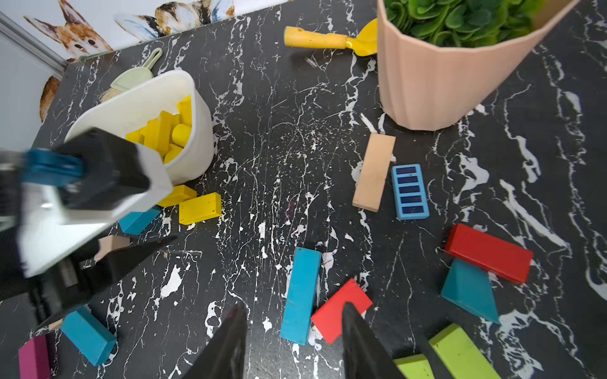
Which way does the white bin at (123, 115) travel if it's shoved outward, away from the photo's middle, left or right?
Left.
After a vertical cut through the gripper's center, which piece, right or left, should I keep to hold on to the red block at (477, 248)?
Right.
